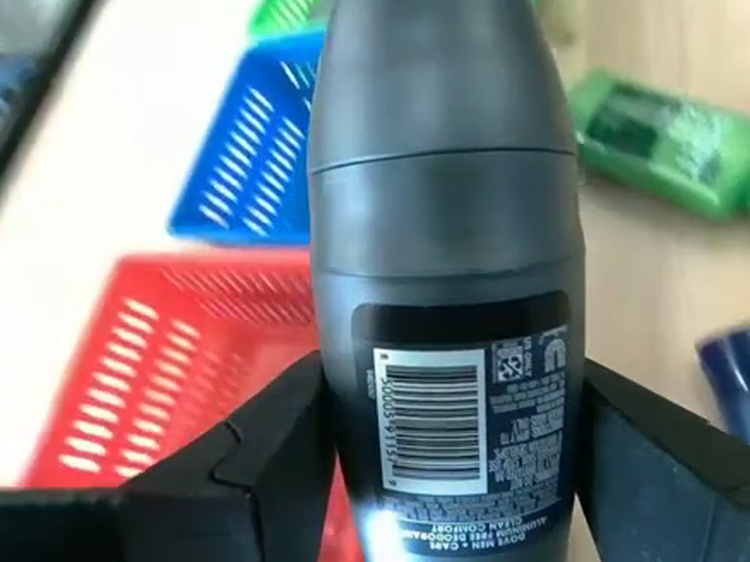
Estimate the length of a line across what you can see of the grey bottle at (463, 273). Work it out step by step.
Actual size ≈ 4.1 cm
Opposite edges: (312, 276), (585, 272)
Apparent size = √((585 − 312)² + (276 − 272)²) = 273 px
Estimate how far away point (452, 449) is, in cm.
7.7
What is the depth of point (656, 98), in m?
0.21
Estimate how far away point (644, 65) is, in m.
0.26
